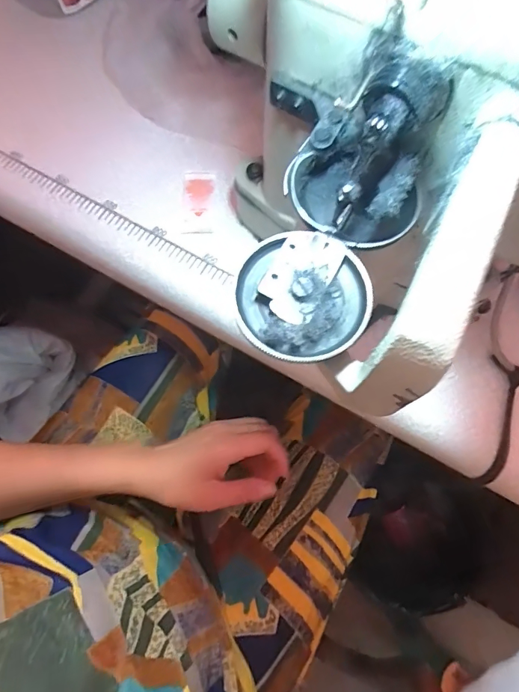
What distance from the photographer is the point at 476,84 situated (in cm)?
14.9

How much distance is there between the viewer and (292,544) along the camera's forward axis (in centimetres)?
42.9

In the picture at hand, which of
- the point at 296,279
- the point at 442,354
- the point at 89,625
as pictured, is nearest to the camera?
the point at 442,354

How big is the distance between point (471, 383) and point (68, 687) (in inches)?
12.47

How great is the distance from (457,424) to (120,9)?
468 mm

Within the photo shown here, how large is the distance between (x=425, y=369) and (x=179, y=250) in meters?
0.262

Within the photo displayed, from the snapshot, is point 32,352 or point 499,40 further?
point 32,352

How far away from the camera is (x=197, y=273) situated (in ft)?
1.110

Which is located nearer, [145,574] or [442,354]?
[442,354]

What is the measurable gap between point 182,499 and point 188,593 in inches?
3.74

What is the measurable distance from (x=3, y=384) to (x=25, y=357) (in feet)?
0.175

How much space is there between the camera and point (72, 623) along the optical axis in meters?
0.290

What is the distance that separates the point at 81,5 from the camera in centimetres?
39.4

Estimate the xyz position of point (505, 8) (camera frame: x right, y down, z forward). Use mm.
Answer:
(82, -113, 129)

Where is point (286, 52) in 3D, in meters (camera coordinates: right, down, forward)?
(0.012, -0.132, 0.179)

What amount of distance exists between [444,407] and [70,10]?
1.633 feet

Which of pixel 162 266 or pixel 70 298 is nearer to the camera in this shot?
pixel 162 266

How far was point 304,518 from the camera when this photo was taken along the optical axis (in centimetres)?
43.6

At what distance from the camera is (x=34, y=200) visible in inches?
13.98

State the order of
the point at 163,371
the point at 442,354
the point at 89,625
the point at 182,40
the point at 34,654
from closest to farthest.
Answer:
the point at 442,354
the point at 34,654
the point at 89,625
the point at 182,40
the point at 163,371

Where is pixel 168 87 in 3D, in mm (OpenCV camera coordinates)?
(-83, -239, 377)

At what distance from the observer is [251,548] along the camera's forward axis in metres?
0.464

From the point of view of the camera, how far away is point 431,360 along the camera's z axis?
0.120 metres
